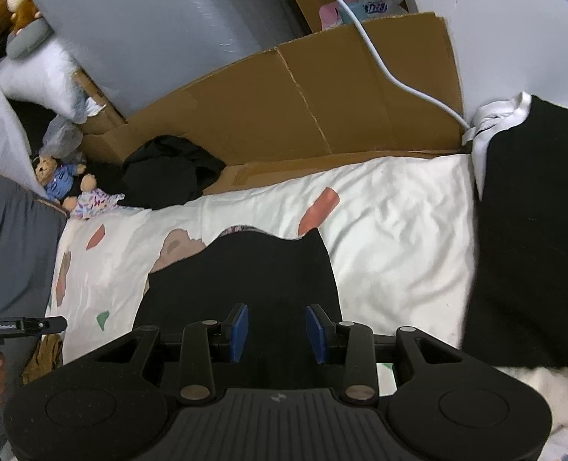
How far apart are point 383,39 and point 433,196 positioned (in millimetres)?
207

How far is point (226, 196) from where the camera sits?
0.527 meters

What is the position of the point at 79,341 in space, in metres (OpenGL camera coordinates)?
(-0.468, -0.247, -0.478)

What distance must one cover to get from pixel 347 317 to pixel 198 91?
456 millimetres

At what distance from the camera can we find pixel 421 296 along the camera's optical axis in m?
0.260

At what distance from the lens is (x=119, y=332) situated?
1.447ft

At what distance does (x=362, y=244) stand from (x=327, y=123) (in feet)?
0.717

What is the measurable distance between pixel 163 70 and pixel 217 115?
7.17 inches

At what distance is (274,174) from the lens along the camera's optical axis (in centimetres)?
53.4

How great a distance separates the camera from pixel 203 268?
0.358 metres

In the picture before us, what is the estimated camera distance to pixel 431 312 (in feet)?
0.800

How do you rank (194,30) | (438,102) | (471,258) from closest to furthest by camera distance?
(471,258) → (438,102) → (194,30)

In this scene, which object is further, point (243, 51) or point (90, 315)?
point (90, 315)

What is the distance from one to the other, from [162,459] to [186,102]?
583 millimetres

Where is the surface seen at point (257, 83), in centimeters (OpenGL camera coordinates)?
(-4.1, 23.9, -40.8)

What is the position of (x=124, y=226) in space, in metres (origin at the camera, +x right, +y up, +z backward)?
(-0.395, 0.015, -0.616)

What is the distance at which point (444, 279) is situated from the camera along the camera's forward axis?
258 mm

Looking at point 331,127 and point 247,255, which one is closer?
point 247,255

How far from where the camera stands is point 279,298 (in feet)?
0.967

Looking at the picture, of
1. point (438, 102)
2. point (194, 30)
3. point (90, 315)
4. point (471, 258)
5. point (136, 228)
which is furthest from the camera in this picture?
point (136, 228)

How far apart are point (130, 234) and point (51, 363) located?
15.82 inches

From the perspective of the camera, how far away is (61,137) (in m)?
0.602

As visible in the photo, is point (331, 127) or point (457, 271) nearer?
point (457, 271)
